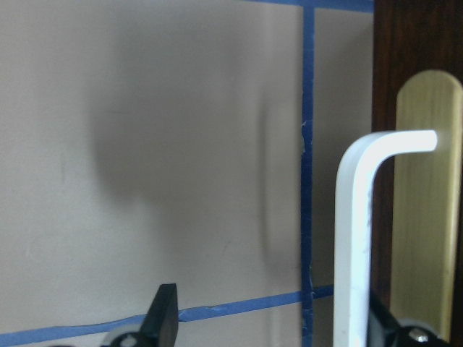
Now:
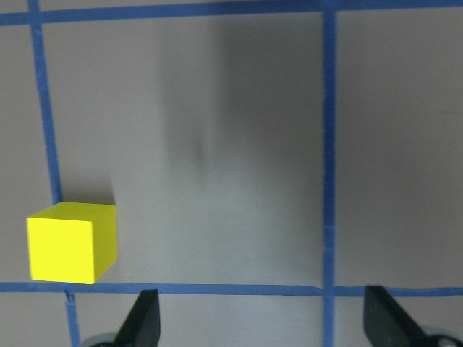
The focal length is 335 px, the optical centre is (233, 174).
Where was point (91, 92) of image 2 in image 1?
out of view
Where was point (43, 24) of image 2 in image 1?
out of view
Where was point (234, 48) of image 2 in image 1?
out of view
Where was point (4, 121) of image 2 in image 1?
out of view
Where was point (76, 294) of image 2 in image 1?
out of view
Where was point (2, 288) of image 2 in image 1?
out of view
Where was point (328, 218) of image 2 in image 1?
out of view
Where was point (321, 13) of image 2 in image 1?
out of view
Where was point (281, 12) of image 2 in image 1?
out of view
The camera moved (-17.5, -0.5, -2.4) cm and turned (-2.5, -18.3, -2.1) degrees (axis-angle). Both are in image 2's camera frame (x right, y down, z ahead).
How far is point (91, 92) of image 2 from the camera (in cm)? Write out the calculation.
In image 1: out of view, so can't triangulate
Depth ≈ 28.2 cm
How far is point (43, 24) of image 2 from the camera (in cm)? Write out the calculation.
In image 1: out of view, so can't triangulate
Depth ≈ 27.4 cm
